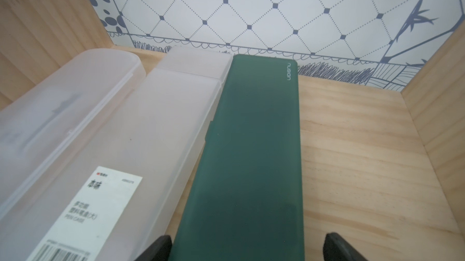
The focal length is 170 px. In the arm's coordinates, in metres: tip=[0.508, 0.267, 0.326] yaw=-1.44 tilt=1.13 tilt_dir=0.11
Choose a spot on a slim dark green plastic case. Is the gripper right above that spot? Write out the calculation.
Slim dark green plastic case: pixel (251, 153)
Going straight down, the gripper lands at: (246, 251)
Error right in the image: about 0.002 m
Error up in the image: about 0.050 m
Image right, in the arm's axes = (cos(yaw), sin(yaw)) = (cos(-1.44), sin(-1.44)) = (0.130, -0.991)
Image up, in the arm's axes = (-sin(yaw), cos(yaw)) = (0.991, 0.130)
Move = error right * image right + error up * image up = 0.002 * (0.130, -0.991) + 0.050 * (0.991, 0.130) = (0.050, 0.005) m
Target = tip + move = (0.508, 0.267) + (0.050, 0.005) = (0.558, 0.272) m
Distance to move = sqrt(0.050^2 + 0.005^2) = 0.050 m
Lined up (within 0.02 m)? 0.050 >= 0.02, so no
